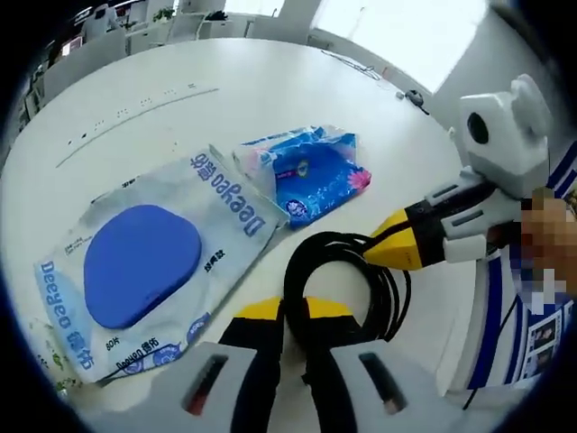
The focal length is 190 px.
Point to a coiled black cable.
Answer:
[341,271]

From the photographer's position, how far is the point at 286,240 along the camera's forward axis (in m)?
0.150

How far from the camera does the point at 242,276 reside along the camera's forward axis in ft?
0.408

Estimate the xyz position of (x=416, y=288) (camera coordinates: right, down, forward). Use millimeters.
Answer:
(137, 82, 167)

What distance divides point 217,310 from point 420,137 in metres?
0.668

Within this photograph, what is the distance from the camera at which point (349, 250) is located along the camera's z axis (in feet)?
0.514

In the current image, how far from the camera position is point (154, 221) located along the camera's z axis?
0.359ft

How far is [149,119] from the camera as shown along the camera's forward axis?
0.169 metres

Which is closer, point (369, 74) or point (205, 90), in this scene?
point (205, 90)

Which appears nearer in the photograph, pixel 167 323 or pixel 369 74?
pixel 167 323

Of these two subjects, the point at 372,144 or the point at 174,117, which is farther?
the point at 372,144

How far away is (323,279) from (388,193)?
0.158 metres

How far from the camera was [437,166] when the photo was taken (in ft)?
1.310

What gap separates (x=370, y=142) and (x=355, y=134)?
4.21 inches

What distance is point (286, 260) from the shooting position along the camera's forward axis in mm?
142

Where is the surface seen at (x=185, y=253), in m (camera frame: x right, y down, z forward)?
(-0.072, 0.026, 0.109)

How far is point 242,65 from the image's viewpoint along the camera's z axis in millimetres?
336

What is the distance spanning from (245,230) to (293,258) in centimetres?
4.1
